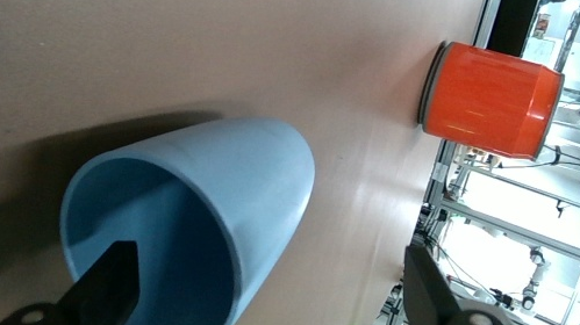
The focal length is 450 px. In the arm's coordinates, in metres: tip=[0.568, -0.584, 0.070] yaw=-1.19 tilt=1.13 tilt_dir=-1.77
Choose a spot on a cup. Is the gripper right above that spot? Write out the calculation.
Cup: pixel (256, 187)
Where the gripper would land: (263, 266)
Gap right in the picture ≈ 0.016 m
Gap up in the picture ≈ 0.021 m
Picture right, in the arm's axes = (cos(yaw), sin(yaw)) = (cos(-1.19), sin(-1.19)) = (0.372, -0.928)
Picture up, in the arm's axes = (-sin(yaw), cos(yaw)) = (0.928, 0.372)
Move = gap right × picture right + gap up × picture up = 0.016 × (0.372, -0.928) + 0.021 × (0.928, 0.372) = (0.025, -0.007) m
New position = tip + move = (0.568, -0.584) + (0.025, -0.007) = (0.593, -0.591) m
Length of the move = √(0.025² + (-0.007)²) = 0.026 m
Lined up (within 0.02 m)? 0.026 ≥ 0.02, so no
